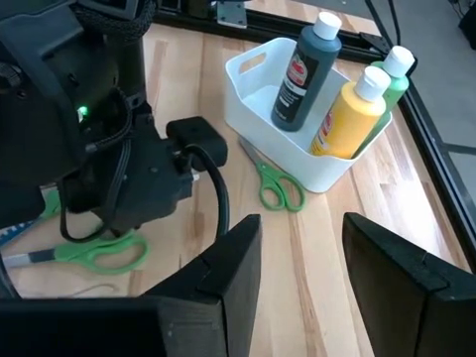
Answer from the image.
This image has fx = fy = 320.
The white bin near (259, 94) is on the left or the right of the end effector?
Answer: The side of the gripper that the white bin near (259, 94) is on is the left.
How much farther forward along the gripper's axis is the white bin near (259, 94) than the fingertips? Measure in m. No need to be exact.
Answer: Looking down the gripper's axis, the fingertips are behind the white bin near (259, 94) by 0.40 m.
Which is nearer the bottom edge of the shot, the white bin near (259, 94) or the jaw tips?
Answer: The jaw tips are closer to the bottom edge than the white bin near (259, 94).
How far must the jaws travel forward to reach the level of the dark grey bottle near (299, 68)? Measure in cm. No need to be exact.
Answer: The forward offset of the dark grey bottle near (299, 68) from the gripper's fingertips along the gripper's axis is 31 cm.
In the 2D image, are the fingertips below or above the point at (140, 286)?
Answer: In the 2D image, the fingertips are above the point at (140, 286).
